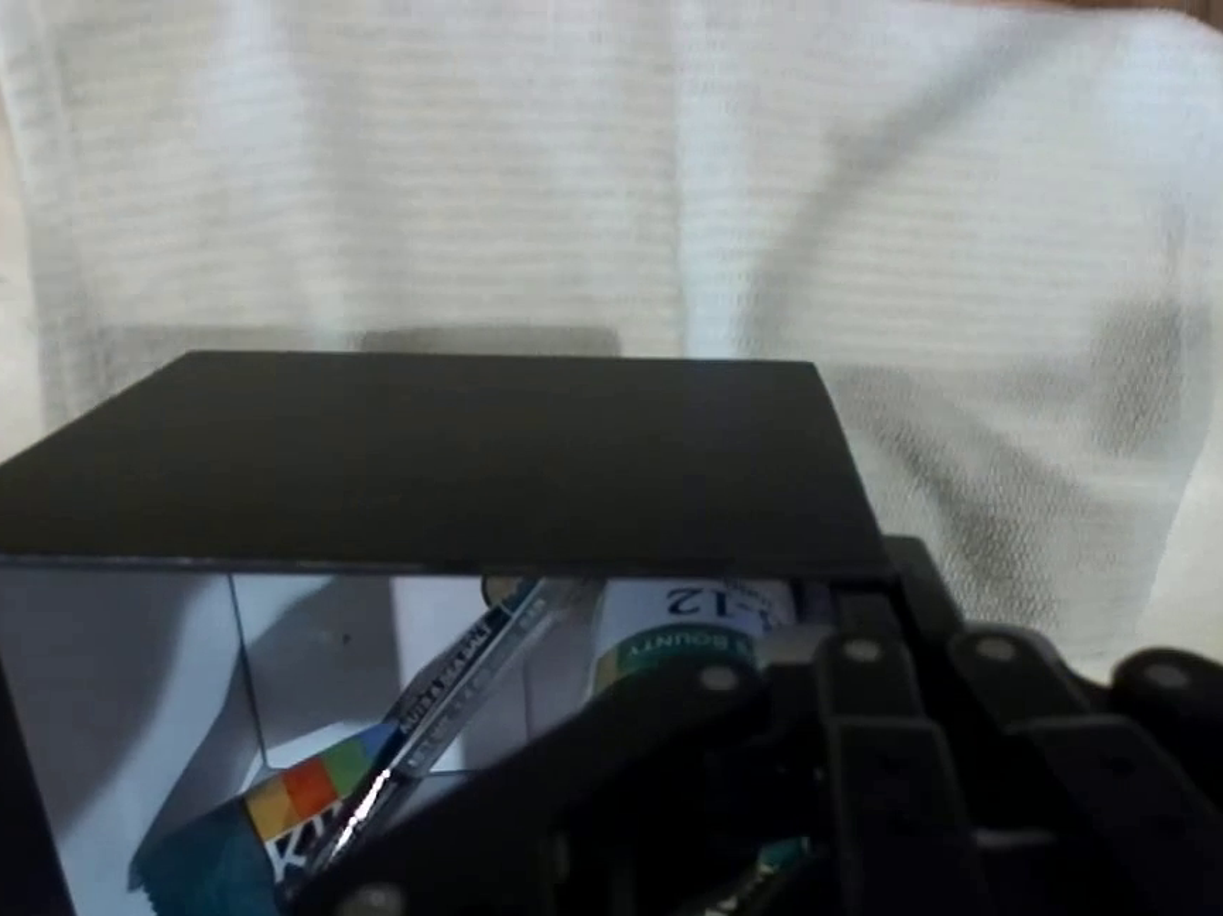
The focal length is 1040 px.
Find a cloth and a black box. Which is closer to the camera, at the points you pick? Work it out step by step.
Cloth: at (427, 170), depth: about 29.3 cm
Black box: at (386, 460), depth: about 17.9 cm
Compare the depths: 17.9 < 29.3
Closer to the camera: black box
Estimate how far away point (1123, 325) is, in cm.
32.9
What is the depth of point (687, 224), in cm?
30.5
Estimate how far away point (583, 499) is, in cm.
16.6
